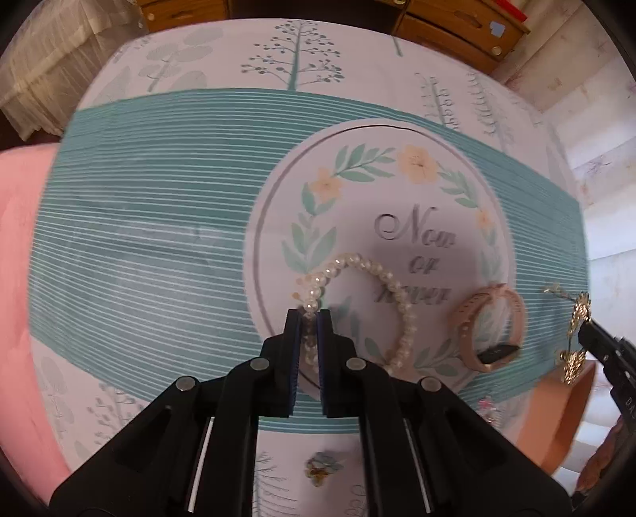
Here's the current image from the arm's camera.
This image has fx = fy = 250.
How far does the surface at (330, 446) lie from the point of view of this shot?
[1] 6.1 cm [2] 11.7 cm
[2]
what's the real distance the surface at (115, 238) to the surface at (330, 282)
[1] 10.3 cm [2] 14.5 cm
[2]
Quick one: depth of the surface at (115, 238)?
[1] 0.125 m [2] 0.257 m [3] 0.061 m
[1]
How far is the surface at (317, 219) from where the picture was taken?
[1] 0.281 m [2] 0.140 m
[2]
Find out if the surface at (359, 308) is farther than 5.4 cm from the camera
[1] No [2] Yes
[2]
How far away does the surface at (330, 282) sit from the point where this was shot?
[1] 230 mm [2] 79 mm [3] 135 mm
[3]
